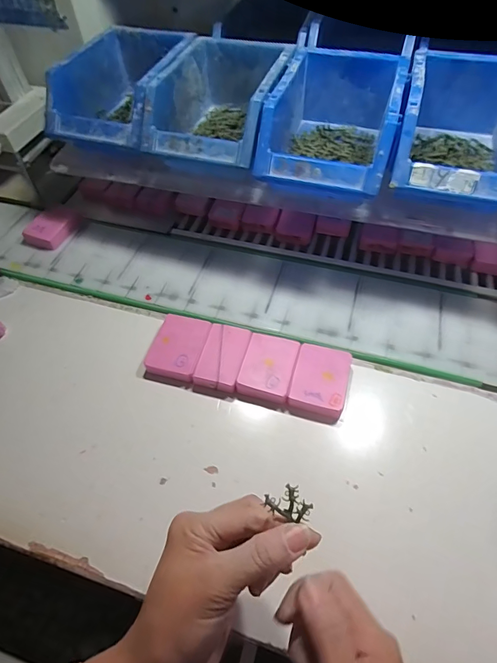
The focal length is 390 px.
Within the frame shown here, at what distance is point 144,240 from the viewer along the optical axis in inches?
20.95

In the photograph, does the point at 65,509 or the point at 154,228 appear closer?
the point at 65,509

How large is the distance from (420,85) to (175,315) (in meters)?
0.34

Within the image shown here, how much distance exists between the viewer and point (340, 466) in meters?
0.36

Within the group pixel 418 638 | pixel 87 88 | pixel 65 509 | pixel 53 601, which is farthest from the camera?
pixel 87 88

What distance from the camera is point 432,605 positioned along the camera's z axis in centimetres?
29.5

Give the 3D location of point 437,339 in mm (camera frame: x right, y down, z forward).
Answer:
(203, 9, 424)

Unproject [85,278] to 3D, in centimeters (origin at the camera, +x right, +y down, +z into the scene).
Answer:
(-20.1, -6.5, 48.7)

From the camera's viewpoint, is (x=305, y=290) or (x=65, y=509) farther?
(x=305, y=290)

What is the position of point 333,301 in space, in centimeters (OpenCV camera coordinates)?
(9.9, -3.5, 45.9)

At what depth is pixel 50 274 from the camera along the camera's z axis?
1.629 feet

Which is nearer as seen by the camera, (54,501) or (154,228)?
(54,501)

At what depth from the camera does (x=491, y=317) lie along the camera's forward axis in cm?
44.3

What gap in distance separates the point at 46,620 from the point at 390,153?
0.55 metres

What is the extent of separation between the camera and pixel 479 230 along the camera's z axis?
1.246 feet

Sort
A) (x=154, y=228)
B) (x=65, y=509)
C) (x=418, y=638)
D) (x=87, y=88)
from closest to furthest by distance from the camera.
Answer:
1. (x=418, y=638)
2. (x=65, y=509)
3. (x=87, y=88)
4. (x=154, y=228)

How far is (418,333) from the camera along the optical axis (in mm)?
428

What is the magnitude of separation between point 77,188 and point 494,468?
2.105 ft

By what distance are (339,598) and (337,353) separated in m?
0.23

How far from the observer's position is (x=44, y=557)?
12.66 inches

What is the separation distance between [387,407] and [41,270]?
440 mm

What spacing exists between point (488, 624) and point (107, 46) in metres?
0.69

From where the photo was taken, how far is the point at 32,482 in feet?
1.18
